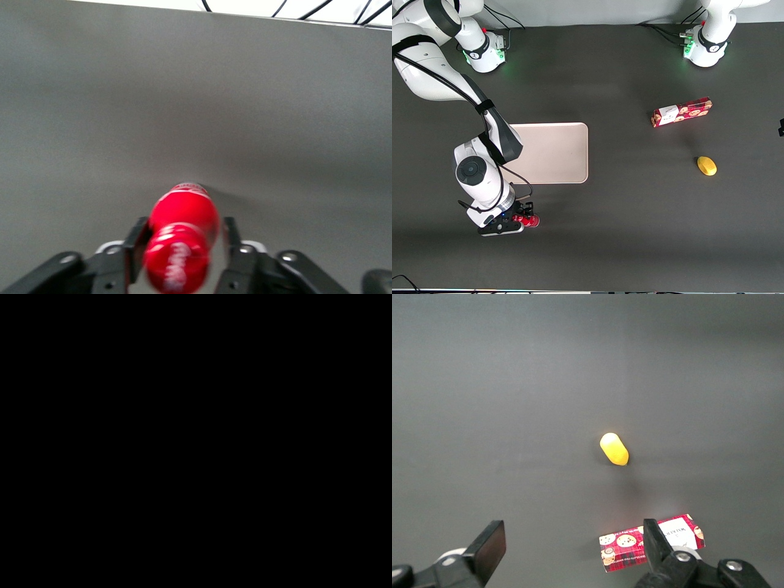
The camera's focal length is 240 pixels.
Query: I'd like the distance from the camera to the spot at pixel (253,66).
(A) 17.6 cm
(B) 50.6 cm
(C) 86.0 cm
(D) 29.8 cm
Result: (D) 29.8 cm
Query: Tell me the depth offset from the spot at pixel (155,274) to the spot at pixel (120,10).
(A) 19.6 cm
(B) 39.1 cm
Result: (A) 19.6 cm
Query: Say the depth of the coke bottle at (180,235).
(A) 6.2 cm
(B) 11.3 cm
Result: (B) 11.3 cm
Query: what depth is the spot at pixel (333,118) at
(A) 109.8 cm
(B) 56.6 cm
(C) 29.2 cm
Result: (C) 29.2 cm
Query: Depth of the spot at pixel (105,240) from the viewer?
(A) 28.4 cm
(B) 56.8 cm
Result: (A) 28.4 cm
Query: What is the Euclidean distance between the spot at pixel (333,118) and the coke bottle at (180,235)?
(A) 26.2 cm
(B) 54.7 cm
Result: (A) 26.2 cm
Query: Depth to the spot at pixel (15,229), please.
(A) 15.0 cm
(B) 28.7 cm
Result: (B) 28.7 cm
